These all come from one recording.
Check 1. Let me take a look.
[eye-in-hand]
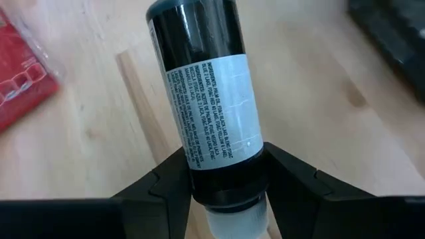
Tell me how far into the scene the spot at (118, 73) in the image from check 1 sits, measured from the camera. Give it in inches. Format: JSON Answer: {"result_in": 6.0}
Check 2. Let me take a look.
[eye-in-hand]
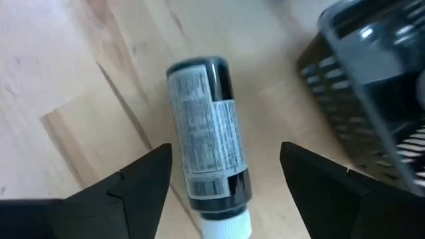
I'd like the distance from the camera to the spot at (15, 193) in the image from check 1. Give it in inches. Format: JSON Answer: {"result_in": 5.6}
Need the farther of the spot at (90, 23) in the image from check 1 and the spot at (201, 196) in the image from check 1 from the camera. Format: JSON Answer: {"result": "spot at (90, 23) in the image from check 1"}
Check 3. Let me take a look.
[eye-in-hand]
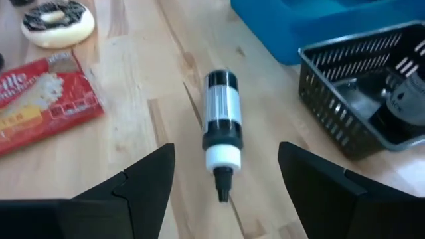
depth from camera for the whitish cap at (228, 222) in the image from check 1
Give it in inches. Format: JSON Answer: {"result_in": 3.4}
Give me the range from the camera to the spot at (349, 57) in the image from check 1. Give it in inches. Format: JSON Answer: {"result_in": 5.4}
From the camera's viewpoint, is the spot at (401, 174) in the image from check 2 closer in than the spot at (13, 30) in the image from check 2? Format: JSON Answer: {"result": true}
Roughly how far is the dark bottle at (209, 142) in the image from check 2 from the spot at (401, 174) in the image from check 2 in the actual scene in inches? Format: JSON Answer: {"result_in": 3.7}
